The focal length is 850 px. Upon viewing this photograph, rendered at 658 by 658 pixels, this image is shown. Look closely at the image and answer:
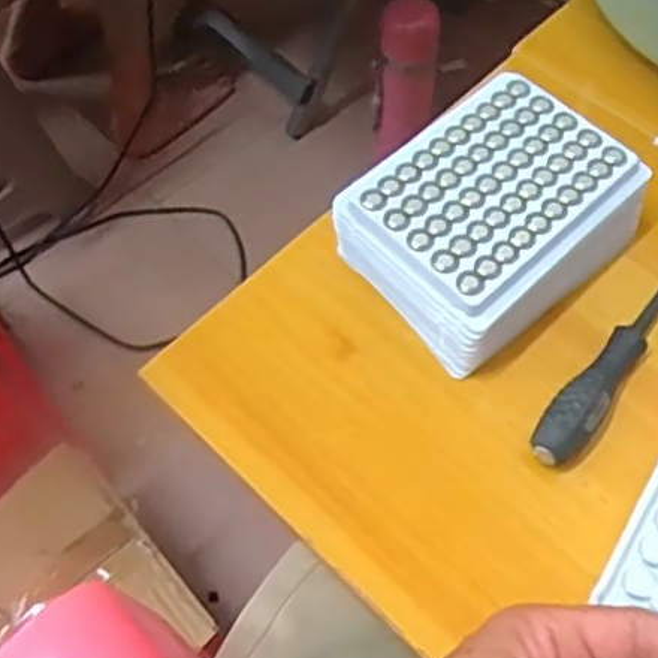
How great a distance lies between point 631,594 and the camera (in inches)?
13.75

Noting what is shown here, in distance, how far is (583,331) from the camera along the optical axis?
40.6 cm

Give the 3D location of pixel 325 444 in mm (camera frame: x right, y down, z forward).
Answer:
(-1, 52, 396)

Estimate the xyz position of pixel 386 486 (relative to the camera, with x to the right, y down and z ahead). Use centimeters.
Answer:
(2.6, 6.9, 38.7)

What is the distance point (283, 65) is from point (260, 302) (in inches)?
25.78

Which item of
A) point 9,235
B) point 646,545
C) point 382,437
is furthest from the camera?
point 9,235

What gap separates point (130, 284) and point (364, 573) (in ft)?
2.173

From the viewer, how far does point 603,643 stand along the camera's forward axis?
12.31 inches

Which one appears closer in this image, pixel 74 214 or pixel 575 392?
pixel 575 392

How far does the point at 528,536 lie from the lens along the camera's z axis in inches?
14.67

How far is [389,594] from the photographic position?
366 mm

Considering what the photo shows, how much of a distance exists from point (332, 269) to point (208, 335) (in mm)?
70

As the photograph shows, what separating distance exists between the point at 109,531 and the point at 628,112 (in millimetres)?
501

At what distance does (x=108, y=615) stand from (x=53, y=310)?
0.607 metres

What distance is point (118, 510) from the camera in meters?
0.710

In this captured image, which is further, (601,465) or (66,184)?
(66,184)

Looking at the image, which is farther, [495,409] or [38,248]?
[38,248]

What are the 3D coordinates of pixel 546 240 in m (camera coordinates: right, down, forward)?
(0.098, -0.040, 0.373)

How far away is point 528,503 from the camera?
0.380 metres

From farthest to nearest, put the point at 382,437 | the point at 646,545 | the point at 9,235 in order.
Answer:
the point at 9,235 > the point at 382,437 > the point at 646,545

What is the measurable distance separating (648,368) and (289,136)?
698mm

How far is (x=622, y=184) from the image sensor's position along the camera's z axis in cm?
38.5

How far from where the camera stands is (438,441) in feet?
1.298
